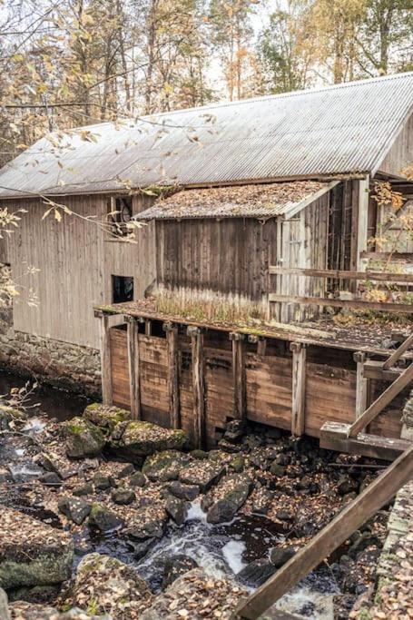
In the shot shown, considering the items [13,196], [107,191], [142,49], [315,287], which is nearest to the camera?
[142,49]

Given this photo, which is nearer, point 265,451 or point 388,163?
point 265,451

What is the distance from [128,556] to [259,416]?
3.61 m

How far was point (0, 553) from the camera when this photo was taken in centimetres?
668

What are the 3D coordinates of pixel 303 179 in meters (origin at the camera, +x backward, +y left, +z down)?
(-10.82, -2.07, -2.79)

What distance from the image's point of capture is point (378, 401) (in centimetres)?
513

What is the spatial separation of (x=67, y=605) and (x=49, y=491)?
13.6 ft

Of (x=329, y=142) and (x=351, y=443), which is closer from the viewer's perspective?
(x=351, y=443)

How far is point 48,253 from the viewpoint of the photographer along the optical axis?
1633 cm

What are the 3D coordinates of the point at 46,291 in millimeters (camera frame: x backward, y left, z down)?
(-16625, 5230, -594)

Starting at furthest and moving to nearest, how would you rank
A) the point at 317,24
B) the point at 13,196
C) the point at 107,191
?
1. the point at 317,24
2. the point at 13,196
3. the point at 107,191

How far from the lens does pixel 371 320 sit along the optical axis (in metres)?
10.4

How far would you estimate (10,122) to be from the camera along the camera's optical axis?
488 centimetres

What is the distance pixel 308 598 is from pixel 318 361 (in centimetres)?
401

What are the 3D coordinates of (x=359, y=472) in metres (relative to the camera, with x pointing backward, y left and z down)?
(-8.77, -2.65, 2.80)

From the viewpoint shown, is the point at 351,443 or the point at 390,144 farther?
the point at 390,144

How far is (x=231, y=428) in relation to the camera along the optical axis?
10320 mm

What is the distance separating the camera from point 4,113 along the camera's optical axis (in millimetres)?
5223

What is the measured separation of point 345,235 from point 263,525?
6.44 metres

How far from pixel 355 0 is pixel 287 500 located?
19.3 m

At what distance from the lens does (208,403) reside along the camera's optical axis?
35.8ft

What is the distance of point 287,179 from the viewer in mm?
11023

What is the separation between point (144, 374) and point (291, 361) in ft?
12.5
